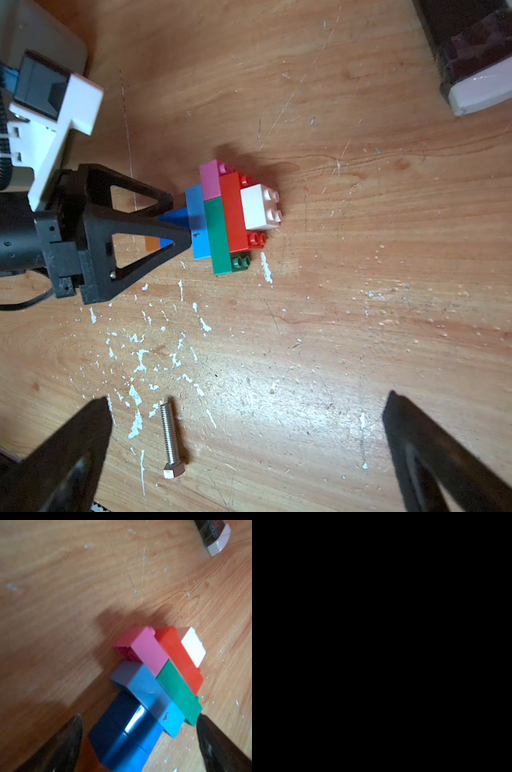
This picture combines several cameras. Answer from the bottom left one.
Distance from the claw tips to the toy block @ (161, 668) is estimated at 38 mm.
